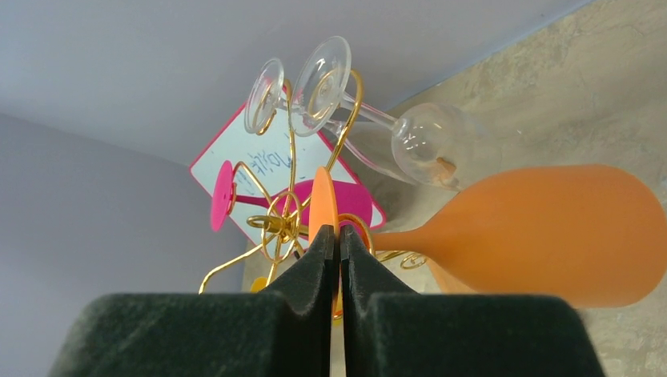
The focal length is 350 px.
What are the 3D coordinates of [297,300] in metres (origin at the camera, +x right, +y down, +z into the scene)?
(-0.007, 0.023, 0.071)

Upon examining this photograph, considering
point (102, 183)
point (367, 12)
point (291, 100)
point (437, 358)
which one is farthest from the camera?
point (102, 183)

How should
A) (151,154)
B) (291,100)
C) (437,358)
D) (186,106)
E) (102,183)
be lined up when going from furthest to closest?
(151,154), (102,183), (186,106), (291,100), (437,358)

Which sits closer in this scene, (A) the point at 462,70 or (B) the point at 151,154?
(A) the point at 462,70

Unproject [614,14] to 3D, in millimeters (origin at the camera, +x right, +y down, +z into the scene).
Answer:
(342, -212, 413)

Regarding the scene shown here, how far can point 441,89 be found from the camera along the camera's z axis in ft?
1.971

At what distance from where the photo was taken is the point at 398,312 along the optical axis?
0.107 ft

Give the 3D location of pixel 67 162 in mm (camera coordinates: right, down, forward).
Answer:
(-654, -63, 860)

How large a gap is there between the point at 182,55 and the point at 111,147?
493mm

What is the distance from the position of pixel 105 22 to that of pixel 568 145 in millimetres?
673

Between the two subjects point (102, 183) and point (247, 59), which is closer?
point (247, 59)

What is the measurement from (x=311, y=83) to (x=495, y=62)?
403 mm

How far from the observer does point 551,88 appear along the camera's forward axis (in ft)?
1.478

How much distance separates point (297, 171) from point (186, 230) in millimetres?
544

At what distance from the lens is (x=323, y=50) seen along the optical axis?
0.238 metres

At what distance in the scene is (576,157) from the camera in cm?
40.7

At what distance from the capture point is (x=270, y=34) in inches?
20.97

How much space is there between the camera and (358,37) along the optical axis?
53.0 centimetres

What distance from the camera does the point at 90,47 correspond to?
58.2cm

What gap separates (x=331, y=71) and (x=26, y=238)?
2.929 ft

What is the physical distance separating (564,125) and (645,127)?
0.080 metres

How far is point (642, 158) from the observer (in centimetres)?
35.8

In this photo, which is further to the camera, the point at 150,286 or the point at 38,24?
the point at 150,286
